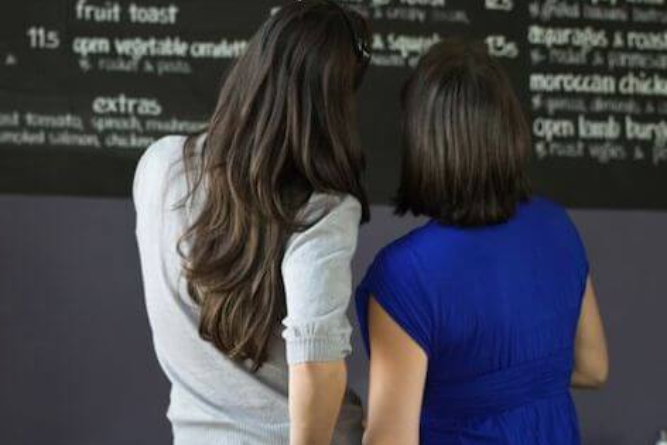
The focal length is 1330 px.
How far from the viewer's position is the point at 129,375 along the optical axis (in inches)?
155

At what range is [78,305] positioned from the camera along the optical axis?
3.92m

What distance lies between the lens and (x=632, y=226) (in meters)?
4.36

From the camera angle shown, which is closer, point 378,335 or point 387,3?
point 378,335

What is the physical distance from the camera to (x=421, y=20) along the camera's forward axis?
13.8 feet

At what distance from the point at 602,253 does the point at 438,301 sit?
2.62 metres

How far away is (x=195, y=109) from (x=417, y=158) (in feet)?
7.22

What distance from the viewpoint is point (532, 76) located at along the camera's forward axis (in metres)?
4.29

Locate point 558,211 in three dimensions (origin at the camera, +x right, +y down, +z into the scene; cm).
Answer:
(33, -2, 195)

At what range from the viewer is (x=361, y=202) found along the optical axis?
1.95m

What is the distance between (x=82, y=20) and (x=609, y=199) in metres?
1.76

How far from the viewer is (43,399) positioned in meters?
3.88

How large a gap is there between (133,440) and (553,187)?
1.55 m

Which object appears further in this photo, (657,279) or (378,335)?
(657,279)

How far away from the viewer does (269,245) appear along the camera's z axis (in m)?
1.88

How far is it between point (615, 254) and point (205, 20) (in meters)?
1.51

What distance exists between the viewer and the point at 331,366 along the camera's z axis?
1.86 metres

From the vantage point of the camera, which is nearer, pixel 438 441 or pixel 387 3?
pixel 438 441

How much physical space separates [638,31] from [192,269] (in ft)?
9.32

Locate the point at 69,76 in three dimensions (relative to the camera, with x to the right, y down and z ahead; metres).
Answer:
(-0.77, -0.43, 3.92)

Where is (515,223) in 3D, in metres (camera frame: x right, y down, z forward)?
(0.25, 0.00, 1.88)
